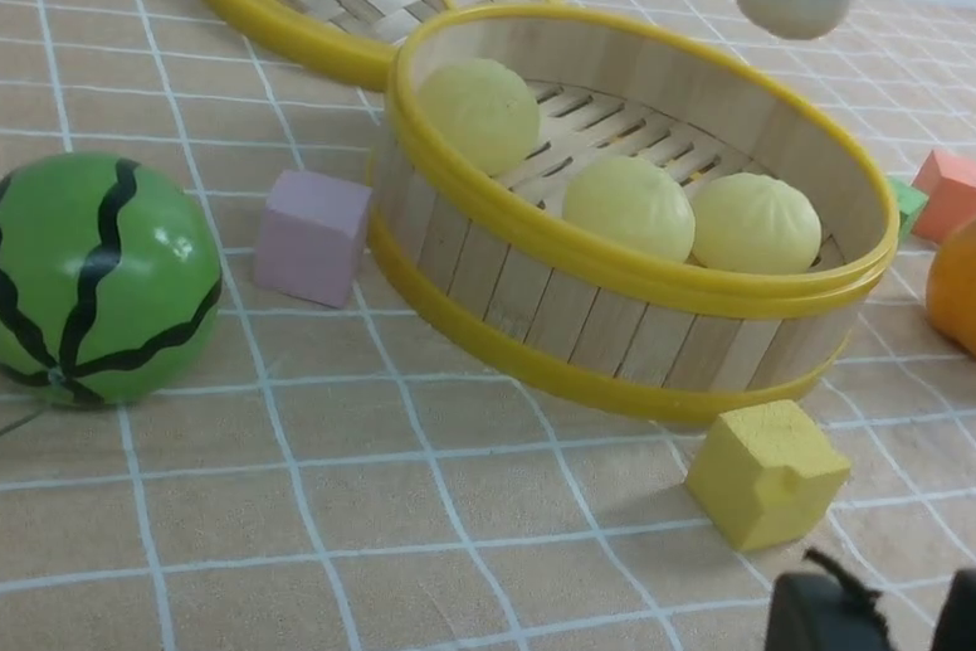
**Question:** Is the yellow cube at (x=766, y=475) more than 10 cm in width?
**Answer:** Nope.

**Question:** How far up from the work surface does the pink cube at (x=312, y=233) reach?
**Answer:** 3.3 cm.

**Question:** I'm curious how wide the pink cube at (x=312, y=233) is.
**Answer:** 3.7 cm.

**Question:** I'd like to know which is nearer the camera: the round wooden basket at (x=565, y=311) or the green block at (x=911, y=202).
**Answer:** The round wooden basket.

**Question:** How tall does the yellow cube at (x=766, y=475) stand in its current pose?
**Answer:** 3.6 cm.

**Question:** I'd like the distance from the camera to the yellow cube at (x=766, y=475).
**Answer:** 36.6 cm.

